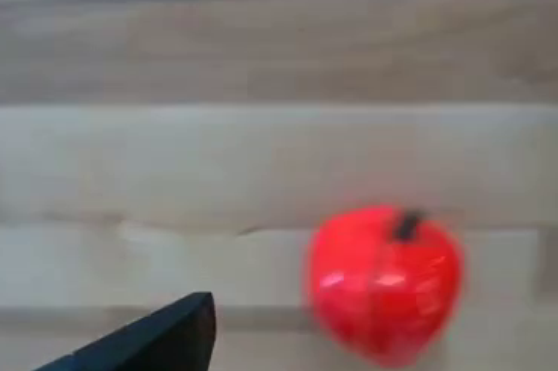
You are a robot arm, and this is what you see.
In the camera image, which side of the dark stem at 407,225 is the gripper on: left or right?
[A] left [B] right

[A] left

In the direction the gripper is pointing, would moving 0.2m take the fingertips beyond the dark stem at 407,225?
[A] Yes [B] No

[A] Yes

